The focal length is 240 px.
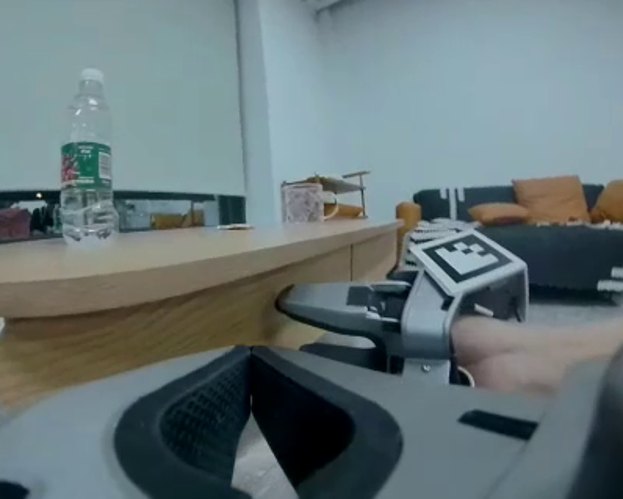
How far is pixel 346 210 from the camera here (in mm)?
1603

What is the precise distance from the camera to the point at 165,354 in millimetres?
118

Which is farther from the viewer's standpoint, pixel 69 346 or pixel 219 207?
pixel 219 207

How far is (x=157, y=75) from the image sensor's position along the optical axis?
83.8 cm

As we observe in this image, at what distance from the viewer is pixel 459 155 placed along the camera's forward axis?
1.789m

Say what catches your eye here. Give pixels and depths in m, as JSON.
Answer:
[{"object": "bottle", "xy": [85, 158], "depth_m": 0.170}, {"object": "coffee table", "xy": [140, 272], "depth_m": 0.081}]

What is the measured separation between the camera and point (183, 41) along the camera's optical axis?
36.74 inches

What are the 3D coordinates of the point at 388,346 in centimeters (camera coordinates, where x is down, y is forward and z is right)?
(6.9, 16.8, 5.7)

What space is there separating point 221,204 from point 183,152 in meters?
0.541

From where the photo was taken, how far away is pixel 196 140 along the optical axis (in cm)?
109.5

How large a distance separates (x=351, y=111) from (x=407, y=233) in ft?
4.517

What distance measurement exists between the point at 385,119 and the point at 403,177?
21.29 inches

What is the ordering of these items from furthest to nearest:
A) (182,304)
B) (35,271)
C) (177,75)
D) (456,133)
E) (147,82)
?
(456,133) > (177,75) > (147,82) > (182,304) > (35,271)

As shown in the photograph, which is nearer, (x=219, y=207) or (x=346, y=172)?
(x=219, y=207)

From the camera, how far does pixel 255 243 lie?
0.176 m

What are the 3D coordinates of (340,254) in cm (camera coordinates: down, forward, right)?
(0.7, 33.1, 4.0)

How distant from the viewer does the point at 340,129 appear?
2.144 metres

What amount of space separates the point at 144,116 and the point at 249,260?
46.40 inches
